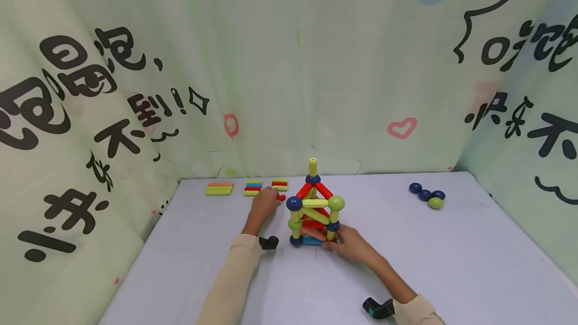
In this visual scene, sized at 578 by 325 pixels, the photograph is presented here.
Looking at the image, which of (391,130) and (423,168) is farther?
(423,168)

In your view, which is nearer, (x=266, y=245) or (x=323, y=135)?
(x=266, y=245)

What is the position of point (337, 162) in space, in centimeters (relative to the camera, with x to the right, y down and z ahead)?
(18.7, 0.0, 73.1)

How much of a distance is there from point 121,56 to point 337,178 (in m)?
0.724

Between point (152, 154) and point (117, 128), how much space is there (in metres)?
0.120

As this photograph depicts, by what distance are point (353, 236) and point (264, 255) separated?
9.13 inches

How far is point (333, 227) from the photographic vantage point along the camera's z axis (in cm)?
49.7

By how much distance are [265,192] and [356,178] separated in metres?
0.329

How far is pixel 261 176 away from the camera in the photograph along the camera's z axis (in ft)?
2.608

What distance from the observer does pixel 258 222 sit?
54.2 centimetres

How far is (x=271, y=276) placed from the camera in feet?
1.699

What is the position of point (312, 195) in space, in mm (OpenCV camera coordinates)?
(73, 88, 523)

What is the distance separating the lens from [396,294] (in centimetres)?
41.0

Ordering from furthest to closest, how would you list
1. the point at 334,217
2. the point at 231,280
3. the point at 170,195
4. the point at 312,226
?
the point at 170,195
the point at 312,226
the point at 334,217
the point at 231,280

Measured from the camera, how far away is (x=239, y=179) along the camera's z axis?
782mm

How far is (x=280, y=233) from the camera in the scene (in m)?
0.592

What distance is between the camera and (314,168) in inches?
18.58

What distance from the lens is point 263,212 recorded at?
57.0 centimetres

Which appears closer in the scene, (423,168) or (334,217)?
(334,217)

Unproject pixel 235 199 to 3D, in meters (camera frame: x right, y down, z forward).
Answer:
(-0.146, 0.134, 0.705)

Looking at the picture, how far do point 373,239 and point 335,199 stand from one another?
0.215 metres

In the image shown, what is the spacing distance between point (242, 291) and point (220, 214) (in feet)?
0.942

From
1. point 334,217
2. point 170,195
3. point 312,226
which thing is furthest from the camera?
point 170,195
